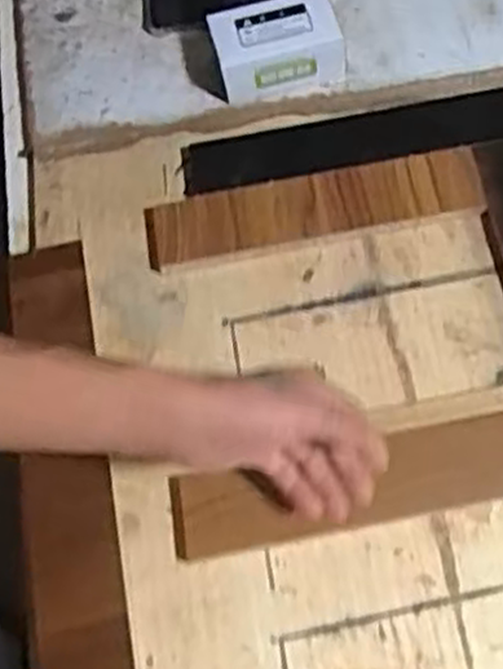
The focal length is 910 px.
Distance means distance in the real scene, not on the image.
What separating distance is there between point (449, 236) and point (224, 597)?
0.32 m

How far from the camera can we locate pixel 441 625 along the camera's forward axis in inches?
23.95

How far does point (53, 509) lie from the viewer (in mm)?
664

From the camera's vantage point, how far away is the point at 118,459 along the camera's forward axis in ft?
2.25

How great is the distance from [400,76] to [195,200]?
22.4 centimetres

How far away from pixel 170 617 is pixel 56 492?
0.12 m

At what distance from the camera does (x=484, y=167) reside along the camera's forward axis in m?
0.74

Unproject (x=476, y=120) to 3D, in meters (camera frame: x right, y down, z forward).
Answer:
(0.195, -0.186, 0.760)

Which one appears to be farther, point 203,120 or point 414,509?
point 203,120

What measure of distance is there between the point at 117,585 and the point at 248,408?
0.639 ft

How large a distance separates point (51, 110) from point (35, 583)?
16.03 inches

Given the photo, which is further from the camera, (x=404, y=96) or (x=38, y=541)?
(x=404, y=96)

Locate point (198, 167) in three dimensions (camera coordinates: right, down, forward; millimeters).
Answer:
(-45, -144, 780)

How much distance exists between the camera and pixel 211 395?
528mm

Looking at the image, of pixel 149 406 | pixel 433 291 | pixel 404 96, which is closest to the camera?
pixel 149 406

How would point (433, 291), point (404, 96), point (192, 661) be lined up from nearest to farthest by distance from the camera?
1. point (192, 661)
2. point (433, 291)
3. point (404, 96)

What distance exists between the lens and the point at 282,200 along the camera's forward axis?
74.0cm

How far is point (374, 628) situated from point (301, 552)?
2.77 inches

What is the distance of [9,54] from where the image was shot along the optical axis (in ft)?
2.95

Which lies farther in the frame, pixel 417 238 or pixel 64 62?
pixel 64 62

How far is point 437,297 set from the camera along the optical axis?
701 millimetres

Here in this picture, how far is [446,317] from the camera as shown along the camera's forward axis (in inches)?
27.28

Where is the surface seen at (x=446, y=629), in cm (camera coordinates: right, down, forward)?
(13.0, 19.5, 60.7)
